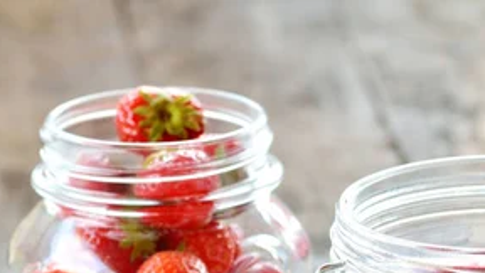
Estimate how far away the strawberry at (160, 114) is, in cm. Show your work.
Endpoints: (115, 115), (204, 114)
Actual size ~ 2.7 cm
Apparent size = sqrt((204 - 115)**2 + (115 - 114)**2) = 89 px
Focal length ~ 3370 px
Distance from the camera = focal length * actual size / apparent size = 3370 * 2.7 / 89 = 102.2 cm
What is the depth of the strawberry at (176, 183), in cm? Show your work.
Endpoints: (134, 186), (218, 186)
Actual size ~ 2.6 cm
Apparent size = 218 - 134 = 84 px
Distance from the camera = focal length * actual size / apparent size = 3370 * 2.6 / 84 = 104.3 cm
